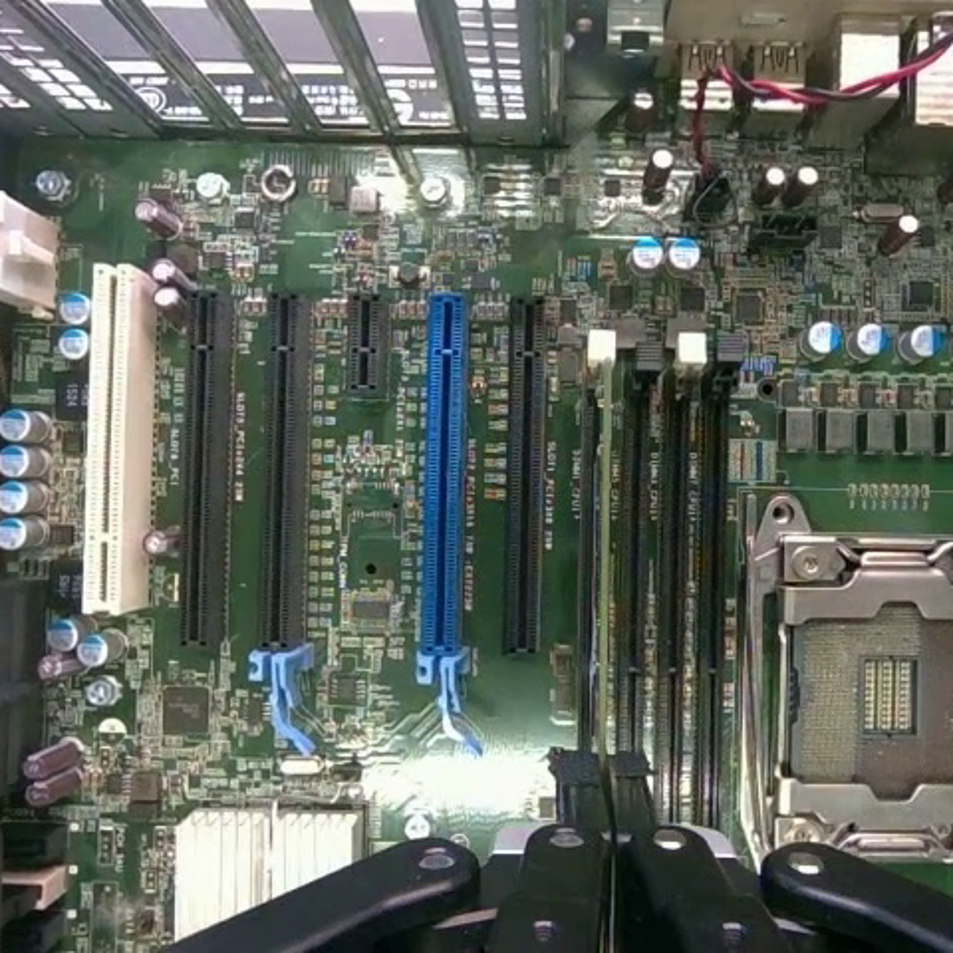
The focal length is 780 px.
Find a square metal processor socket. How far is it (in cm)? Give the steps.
Position in the image: (892, 687)
Endpoints: (895, 856), (904, 536)
Apparent size = √((904 - 895)² + (856 - 536)²) = 320 px
Real size ≈ 8.2 cm
Distance = focal length × real size / apparent size = 780 × 8.2 / 320 = 20.0 cm
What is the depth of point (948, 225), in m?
0.21
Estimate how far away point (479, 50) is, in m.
0.16
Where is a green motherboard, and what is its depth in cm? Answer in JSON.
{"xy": [386, 237], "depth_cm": 20.5}
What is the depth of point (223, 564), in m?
0.20
